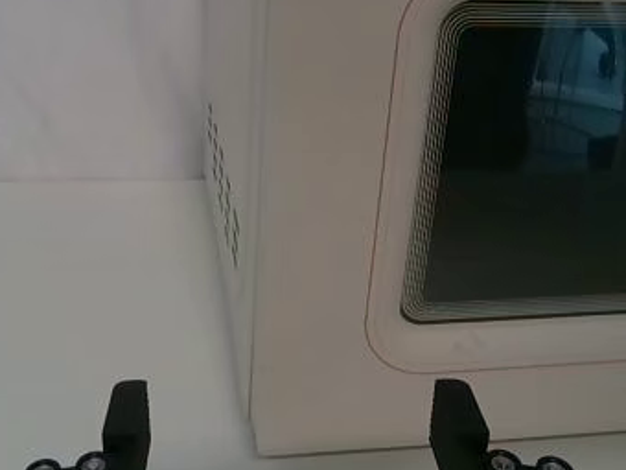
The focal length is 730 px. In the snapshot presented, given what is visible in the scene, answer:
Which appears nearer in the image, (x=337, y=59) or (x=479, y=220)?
(x=337, y=59)

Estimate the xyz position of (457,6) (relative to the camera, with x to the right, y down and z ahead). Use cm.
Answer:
(4.5, -7.1, 22.6)

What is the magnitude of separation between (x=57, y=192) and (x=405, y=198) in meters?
0.337

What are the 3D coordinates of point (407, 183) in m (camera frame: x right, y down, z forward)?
(0.033, -0.018, 0.257)

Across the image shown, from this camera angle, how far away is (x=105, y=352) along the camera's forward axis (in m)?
0.379

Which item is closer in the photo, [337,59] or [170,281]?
[337,59]

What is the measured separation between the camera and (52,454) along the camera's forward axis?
0.320m

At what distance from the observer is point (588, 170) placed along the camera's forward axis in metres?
0.274

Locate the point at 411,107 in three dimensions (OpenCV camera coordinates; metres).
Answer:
(0.032, -0.042, 0.242)

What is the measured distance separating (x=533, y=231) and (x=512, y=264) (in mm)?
15

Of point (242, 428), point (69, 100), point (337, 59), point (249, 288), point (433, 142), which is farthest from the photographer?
point (69, 100)

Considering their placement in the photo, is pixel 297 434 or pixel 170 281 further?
pixel 170 281

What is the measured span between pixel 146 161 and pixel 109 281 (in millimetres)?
139

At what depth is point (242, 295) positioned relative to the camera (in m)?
0.314

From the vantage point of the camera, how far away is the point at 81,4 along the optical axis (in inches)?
18.78

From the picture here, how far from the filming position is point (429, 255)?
277 mm

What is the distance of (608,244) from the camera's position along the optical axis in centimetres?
29.2

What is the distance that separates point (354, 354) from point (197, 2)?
30.2 cm

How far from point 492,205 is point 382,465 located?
129mm

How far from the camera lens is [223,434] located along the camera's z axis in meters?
0.341

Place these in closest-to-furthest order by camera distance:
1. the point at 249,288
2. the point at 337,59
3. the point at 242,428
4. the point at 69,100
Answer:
the point at 337,59 → the point at 249,288 → the point at 242,428 → the point at 69,100

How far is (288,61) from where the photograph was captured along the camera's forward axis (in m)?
0.224

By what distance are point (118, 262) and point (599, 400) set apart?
27.7 cm
